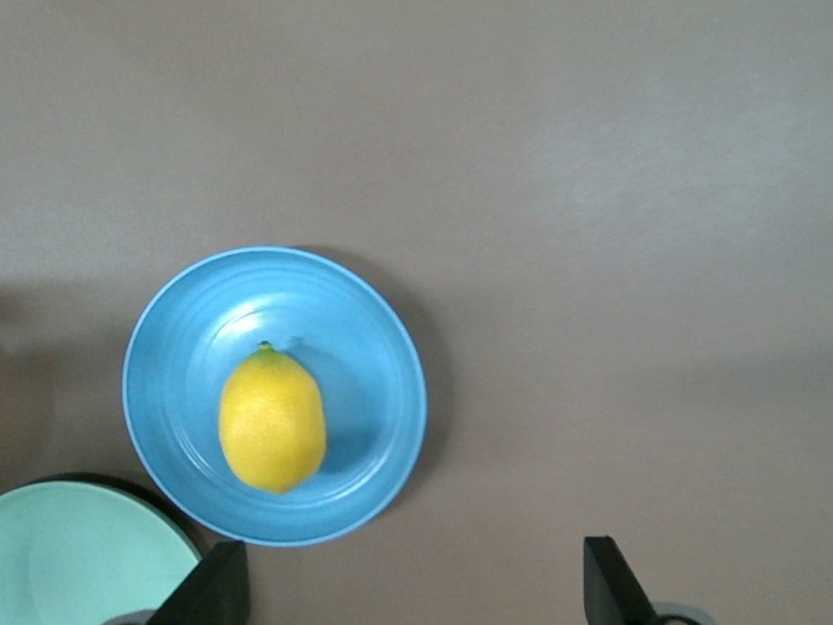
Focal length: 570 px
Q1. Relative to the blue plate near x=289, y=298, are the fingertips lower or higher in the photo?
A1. Lower

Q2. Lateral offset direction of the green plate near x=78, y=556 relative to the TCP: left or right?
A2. Left

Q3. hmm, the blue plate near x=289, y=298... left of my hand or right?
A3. Left

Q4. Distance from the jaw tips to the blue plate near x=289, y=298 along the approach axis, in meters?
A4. 0.209 meters

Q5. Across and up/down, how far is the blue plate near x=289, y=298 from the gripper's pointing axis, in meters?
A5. 0.092 meters to the left, 0.062 meters up

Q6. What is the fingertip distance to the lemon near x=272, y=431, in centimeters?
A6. 18.4 centimeters

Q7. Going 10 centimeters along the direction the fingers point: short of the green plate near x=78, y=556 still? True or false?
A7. True

